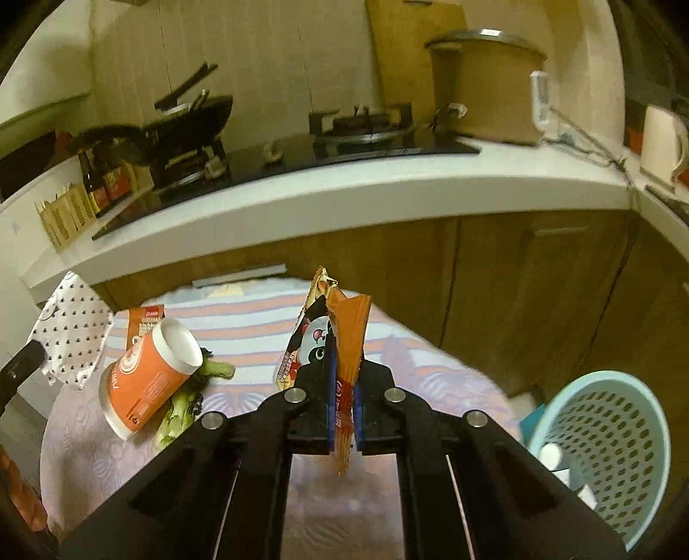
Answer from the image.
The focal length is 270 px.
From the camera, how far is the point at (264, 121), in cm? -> about 69.1 cm
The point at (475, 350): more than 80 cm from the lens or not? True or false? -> false
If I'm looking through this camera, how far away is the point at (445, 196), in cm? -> about 27.4 cm
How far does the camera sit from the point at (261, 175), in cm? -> about 33.2 cm
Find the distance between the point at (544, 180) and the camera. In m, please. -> about 0.256 m
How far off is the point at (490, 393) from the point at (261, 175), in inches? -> about 14.6 in
